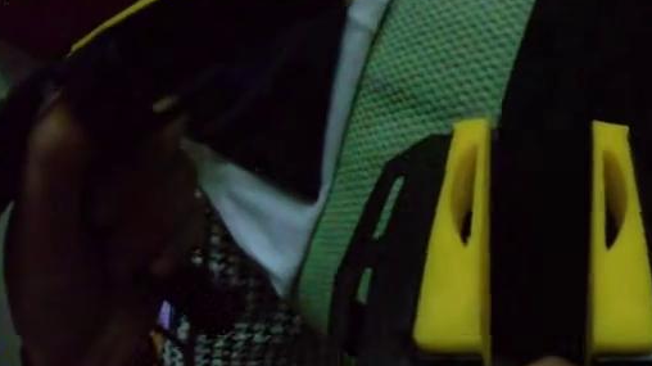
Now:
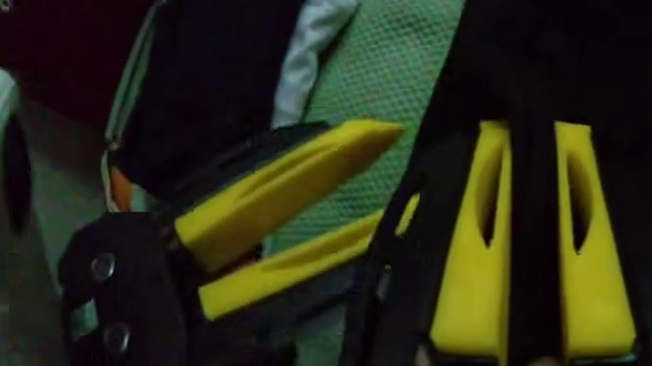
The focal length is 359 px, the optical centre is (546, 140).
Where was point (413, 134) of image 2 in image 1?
[521, 26]
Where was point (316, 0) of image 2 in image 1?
out of view
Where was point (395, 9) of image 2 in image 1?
out of view
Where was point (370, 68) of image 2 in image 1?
out of view
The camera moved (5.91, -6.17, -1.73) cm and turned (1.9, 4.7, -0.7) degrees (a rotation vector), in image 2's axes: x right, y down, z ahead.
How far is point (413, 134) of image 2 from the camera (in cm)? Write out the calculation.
Same point in image 1: (521, 26)
Lens distortion: small
Without the rotation = (521, 26) rotated by (-1.9, -4.7, 0.7) degrees = (493, 38)
Shift in y = 38 - 134 = -96 px
Pixels from centre = 38 - 140 = -102 px
Depth = (focal length × move down - pixels from centre × move ahead) / shift = (359 × (-6.17) - (-102) × (-1.73)) / (-96) = (-2215.03 - 176.46) / (-96) = -2391.49 / (-96) = 24.9 cm
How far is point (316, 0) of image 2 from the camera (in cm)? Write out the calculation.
Same point in image 1: out of view, so can't triangulate
Depth ≈ 26.1 cm
